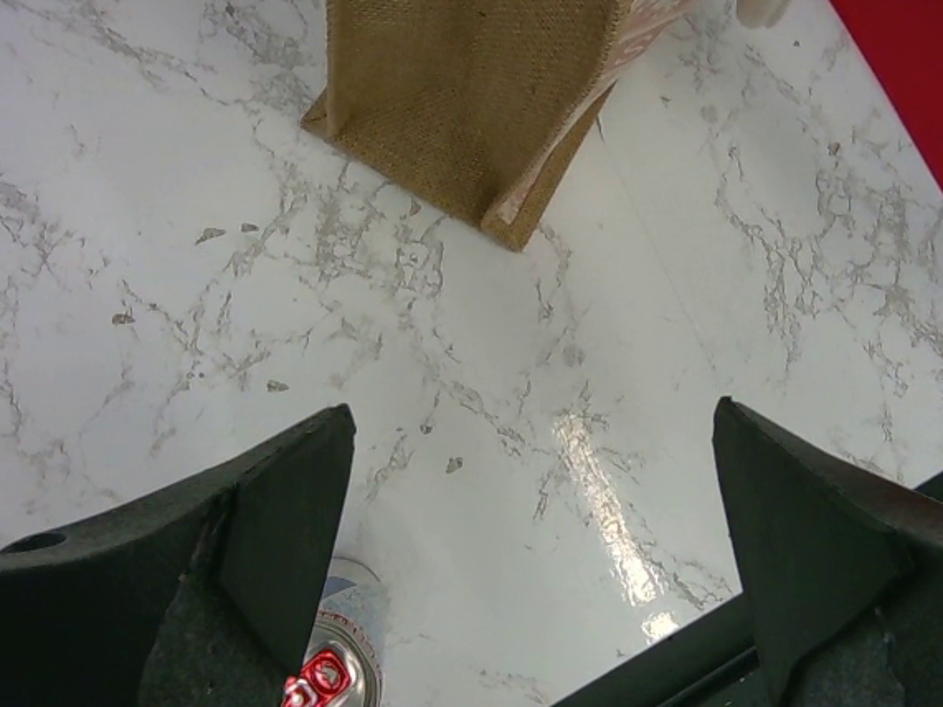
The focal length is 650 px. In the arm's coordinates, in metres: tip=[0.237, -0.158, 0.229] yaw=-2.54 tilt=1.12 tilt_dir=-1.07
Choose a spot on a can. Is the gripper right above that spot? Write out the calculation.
Can: at (336, 692)
Where the gripper would land: (455, 463)
Offset right in the image: about -0.046 m
Offset up in the image: about -0.079 m
Image right, in the arm's axes = (cos(yaw), sin(yaw)) = (cos(-2.54), sin(-2.54)) = (-0.824, -0.566)
Image up, in the arm's axes = (-sin(yaw), cos(yaw)) = (0.566, -0.824)
Move = offset right * image right + offset up * image up = -0.046 * (-0.824, -0.566) + (-0.079) * (0.566, -0.824) = (-0.007, 0.091) m
Goal = tip + move = (0.237, -0.158) + (-0.007, 0.091) = (0.230, -0.067) m
Distance to move = sqrt((-0.007)^2 + 0.091^2) = 0.091 m
Lined up (within 0.02 m)? 0.091 >= 0.02, so no
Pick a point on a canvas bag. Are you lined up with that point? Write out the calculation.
Canvas bag: at (479, 55)
Where the gripper would land: (455, 463)
Offset right in the image: about -0.003 m
Offset up in the image: about 0.176 m
Image right, in the arm's axes = (cos(yaw), sin(yaw)) = (cos(-2.54), sin(-2.54)) = (-0.824, -0.566)
Image up, in the arm's axes = (-sin(yaw), cos(yaw)) = (0.566, -0.824)
Move = offset right * image right + offset up * image up = -0.003 * (-0.824, -0.566) + 0.176 * (0.566, -0.824) = (0.102, -0.143) m
Goal = tip + move = (0.237, -0.158) + (0.102, -0.143) = (0.339, -0.301) m
Distance to move = sqrt(0.102^2 + (-0.143)^2) = 0.176 m
Lined up (within 0.02 m)? 0.176 >= 0.02, so no
